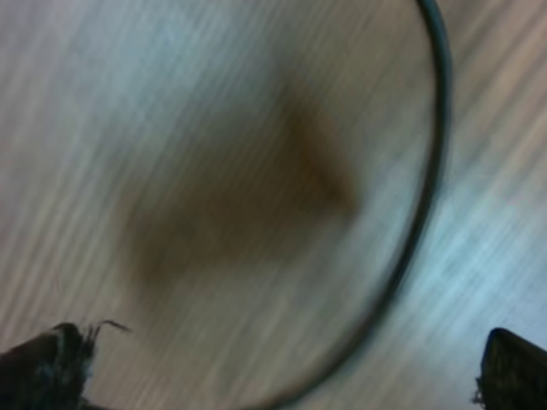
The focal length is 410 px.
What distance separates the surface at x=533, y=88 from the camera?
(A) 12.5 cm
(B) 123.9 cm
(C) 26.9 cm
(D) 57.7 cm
A
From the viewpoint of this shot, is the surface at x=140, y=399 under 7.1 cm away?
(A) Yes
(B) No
B
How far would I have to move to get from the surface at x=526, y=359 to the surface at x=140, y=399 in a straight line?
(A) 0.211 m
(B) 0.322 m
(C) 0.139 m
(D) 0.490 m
C
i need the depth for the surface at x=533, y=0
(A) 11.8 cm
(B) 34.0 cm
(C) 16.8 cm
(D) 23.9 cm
A
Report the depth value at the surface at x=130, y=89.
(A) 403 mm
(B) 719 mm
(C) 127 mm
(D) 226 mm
C
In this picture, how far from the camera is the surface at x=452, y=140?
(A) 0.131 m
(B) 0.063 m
A
